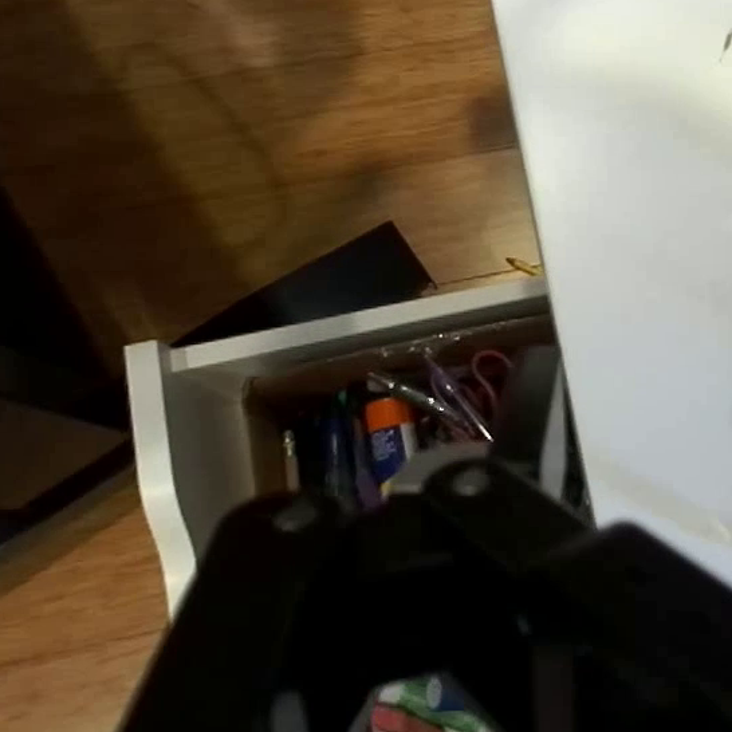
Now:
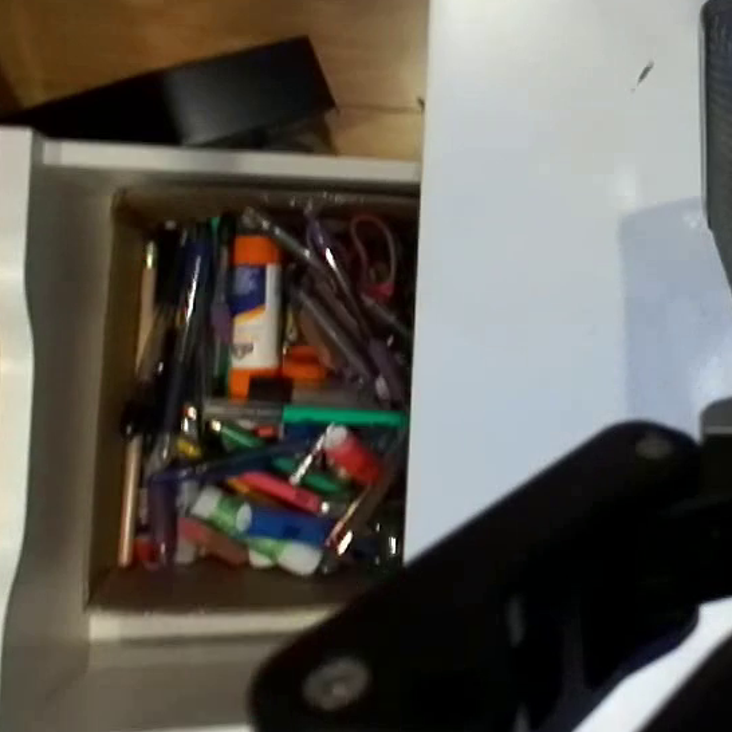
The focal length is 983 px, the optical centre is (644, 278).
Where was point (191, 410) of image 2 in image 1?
hidden
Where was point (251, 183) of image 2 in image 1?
[369, 342]
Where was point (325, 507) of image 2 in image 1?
hidden
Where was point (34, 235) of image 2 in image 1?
[175, 441]
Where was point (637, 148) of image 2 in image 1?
out of view
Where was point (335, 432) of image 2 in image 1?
hidden
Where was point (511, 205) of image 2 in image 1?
[631, 203]
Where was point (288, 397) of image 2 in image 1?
hidden
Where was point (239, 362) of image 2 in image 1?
hidden
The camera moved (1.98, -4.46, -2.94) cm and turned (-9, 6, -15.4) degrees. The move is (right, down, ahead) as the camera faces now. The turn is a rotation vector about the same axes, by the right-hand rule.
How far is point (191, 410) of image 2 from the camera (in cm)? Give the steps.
Same point in image 1: hidden, so can't triangulate
Depth ≈ 59.2 cm
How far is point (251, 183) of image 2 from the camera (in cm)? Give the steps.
Same point in image 1: (369, 342)
Lens distortion: small
Without the rotation = (369, 342) rotated by (9, -6, 15.4) degrees = (266, 95)
Disparity in y = 95 − 183 = -88 px
Pixels from centre = 95 − 278 = -183 px
Depth = (focal length × move down − pixels from centre × move ahead) / disparity = (983 × (-4.46) − (-183) × (-2.94)) / (-88) = (-4384.18 − 538.02) / (-88) = -4922.2 / (-88) = 55.9 cm
